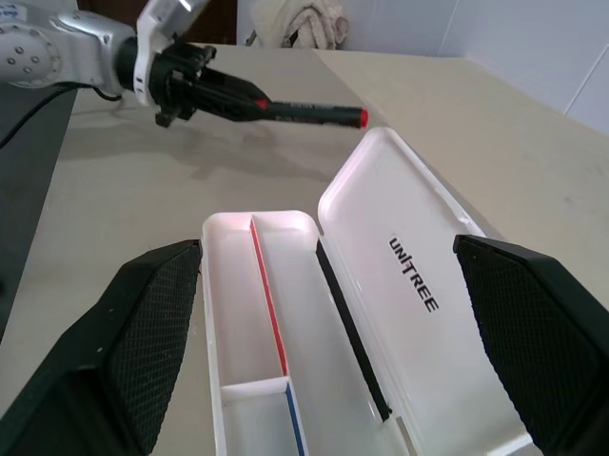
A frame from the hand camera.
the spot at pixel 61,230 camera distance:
290 mm.
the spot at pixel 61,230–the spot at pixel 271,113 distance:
195 mm.
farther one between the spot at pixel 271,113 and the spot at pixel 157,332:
The spot at pixel 271,113.
